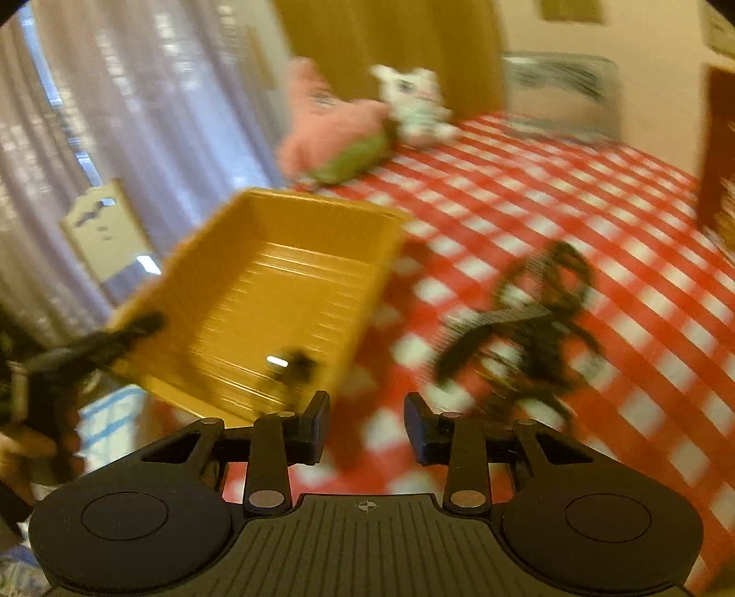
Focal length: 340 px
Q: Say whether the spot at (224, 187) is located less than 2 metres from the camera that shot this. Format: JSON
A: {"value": true}
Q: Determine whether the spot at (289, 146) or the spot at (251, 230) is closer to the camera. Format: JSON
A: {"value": "spot at (251, 230)"}
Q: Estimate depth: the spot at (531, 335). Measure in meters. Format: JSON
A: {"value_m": 0.231}
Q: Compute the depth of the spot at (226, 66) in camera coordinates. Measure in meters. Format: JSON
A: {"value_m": 1.035}
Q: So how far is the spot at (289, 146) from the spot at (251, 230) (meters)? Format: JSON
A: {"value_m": 0.221}
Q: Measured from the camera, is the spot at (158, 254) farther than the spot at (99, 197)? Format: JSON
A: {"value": true}
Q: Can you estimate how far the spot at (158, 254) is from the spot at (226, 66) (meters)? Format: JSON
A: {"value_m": 0.869}
